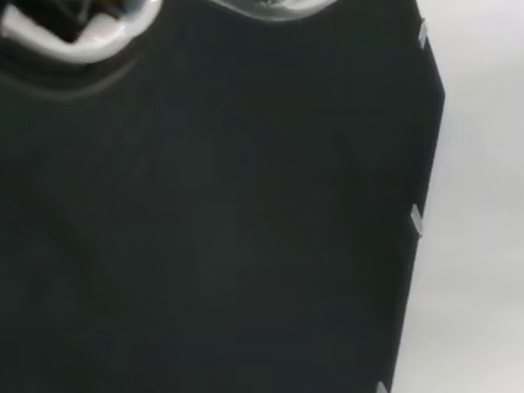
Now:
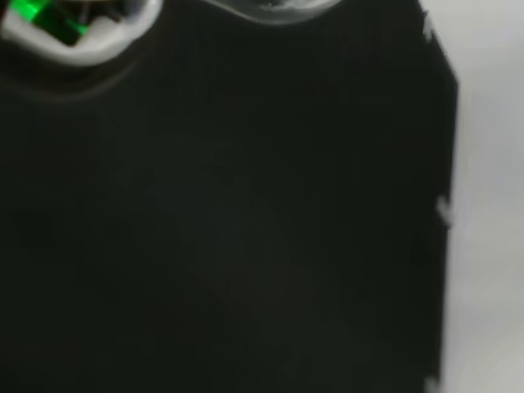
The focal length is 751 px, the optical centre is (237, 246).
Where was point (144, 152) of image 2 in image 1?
[133, 109]
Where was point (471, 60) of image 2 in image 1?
[460, 74]
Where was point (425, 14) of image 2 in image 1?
[422, 21]
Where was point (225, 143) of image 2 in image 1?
[214, 115]
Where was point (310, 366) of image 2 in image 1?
[268, 352]
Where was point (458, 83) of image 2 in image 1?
[444, 95]
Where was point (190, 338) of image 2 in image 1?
[155, 307]
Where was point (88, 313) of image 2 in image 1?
[55, 266]
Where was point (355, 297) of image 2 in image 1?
[320, 290]
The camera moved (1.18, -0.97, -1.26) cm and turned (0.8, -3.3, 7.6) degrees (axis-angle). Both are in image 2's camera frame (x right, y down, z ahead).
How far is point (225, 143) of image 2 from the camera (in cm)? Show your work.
Match in image 1: (214, 115)
Lens distortion: small
With the camera's turn undone = (214, 115) rotated by (-0.8, 3.3, -7.6) degrees = (241, 127)
Parallax in x = 241 - 225 = 16 px
Pixels from centre = 241 - 237 = 4 px
Depth = (focal length · move right - pixels from centre · move ahead) / parallax = (751 · 1.18 - 4 · (-1.26)) / 16 = (886.18 - (-5.04)) / 16 = 891.22 / 16 = 55.7 cm
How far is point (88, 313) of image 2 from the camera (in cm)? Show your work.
Match in image 1: (55, 266)
Lens distortion: small
With the camera's turn undone = (55, 266) rotated by (-0.8, 3.3, -7.6) degrees = (105, 297)
Parallax in x = 105 - 88 = 17 px
Pixels from centre = 105 - 237 = -132 px
Depth = (focal length · move right - pixels from centre · move ahead) / parallax = (751 · 1.18 - (-132) · (-1.26)) / 17 = (886.18 - 166.32) / 17 = 719.86 / 17 = 42.3 cm
